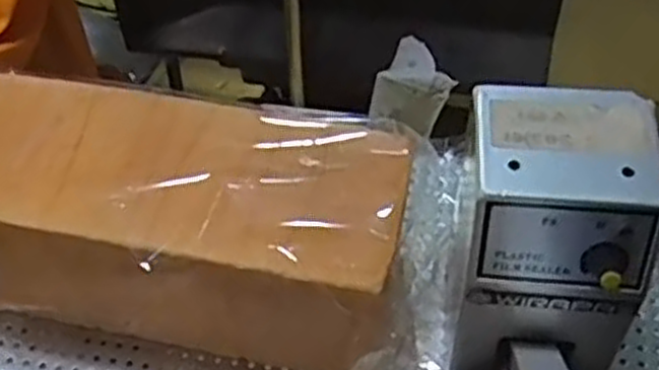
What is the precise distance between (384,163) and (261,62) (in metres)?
1.23

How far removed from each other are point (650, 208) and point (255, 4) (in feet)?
4.25

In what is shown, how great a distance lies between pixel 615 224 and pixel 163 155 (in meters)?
0.30

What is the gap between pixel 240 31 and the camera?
66.46 inches

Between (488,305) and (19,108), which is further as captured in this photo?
(19,108)

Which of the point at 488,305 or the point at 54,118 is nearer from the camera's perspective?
the point at 488,305

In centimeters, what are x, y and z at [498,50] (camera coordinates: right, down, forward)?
(33.7, -27.0, 166.4)

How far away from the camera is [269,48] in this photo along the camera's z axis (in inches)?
68.18

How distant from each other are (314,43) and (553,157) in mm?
1218

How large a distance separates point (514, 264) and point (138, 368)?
11.63 inches

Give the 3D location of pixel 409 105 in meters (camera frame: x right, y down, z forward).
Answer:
(0.156, -0.154, 1.611)

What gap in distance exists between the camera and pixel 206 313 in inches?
22.11

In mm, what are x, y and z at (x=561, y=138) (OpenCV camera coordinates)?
(134, -27, 479)

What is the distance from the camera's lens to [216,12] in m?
1.65

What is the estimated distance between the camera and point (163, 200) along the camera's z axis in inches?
21.26

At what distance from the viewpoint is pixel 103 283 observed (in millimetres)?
551

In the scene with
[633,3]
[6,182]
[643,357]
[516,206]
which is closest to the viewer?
[516,206]

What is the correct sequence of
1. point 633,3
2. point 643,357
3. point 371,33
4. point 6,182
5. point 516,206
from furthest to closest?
1. point 371,33
2. point 633,3
3. point 643,357
4. point 6,182
5. point 516,206

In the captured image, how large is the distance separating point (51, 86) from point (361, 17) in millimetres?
1080

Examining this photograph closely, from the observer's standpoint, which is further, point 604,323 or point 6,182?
point 6,182

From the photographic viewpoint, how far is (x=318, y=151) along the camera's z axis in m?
0.57

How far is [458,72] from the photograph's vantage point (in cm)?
168.3

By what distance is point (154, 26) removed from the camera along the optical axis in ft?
5.33
